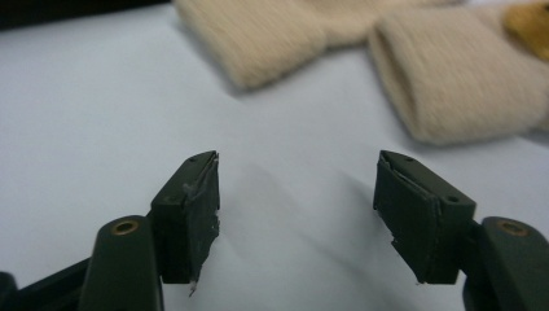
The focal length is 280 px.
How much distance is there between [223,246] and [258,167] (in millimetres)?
35

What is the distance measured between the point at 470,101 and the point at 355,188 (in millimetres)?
57

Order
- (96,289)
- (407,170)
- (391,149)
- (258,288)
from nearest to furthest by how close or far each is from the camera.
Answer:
(96,289), (407,170), (258,288), (391,149)

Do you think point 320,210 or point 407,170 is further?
point 320,210

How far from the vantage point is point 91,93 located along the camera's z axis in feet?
0.453

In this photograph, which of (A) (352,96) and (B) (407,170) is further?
(A) (352,96)

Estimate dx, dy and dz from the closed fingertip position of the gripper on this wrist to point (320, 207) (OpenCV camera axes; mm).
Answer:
(10, 12, 0)

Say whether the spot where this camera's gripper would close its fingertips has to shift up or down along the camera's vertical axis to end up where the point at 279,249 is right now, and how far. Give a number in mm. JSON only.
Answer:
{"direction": "down", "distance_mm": 27}

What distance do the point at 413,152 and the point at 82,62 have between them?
0.172m

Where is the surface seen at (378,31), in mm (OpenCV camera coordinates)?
(52, -61, 138)

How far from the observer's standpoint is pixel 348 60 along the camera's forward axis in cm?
14.7

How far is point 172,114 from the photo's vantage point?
0.133m

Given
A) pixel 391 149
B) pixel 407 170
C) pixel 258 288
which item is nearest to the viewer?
pixel 407 170

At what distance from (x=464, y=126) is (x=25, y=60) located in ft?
0.712

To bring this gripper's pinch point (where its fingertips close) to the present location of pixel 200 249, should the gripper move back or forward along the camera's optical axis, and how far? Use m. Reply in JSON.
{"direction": "back", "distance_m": 0.039}

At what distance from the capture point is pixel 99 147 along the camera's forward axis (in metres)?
0.125

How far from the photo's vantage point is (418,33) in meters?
0.126

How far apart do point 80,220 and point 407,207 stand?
11.8 cm

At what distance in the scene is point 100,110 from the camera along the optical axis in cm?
13.4

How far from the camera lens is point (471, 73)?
0.377ft

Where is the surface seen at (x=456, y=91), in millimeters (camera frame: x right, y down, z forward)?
(74, -26, 113)

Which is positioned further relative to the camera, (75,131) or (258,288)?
(75,131)

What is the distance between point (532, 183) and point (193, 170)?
138 millimetres

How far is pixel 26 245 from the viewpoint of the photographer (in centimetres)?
10.6

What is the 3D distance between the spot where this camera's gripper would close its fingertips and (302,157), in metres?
0.013

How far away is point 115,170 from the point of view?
0.394 feet

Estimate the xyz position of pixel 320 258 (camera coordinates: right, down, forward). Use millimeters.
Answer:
(17, 38, 104)
